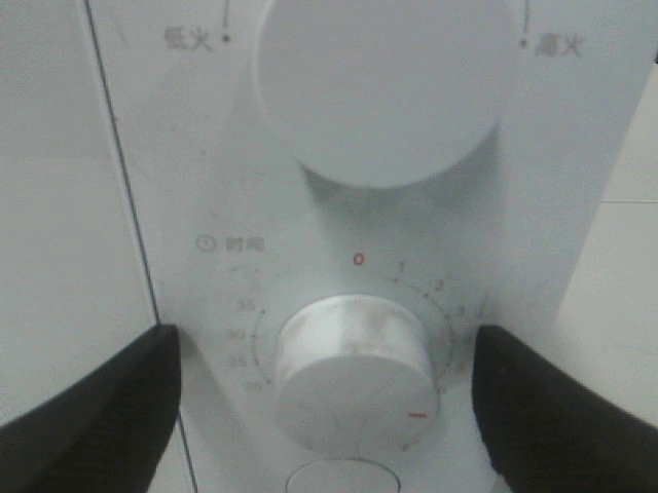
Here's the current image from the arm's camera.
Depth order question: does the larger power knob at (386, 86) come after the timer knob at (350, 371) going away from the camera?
No

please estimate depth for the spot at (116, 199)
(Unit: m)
About 0.103 m

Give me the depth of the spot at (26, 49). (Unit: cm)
About 8.7 cm

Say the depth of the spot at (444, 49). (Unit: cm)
About 6.9 cm

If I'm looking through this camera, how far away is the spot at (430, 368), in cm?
About 11.3 cm

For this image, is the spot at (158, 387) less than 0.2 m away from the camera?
Yes

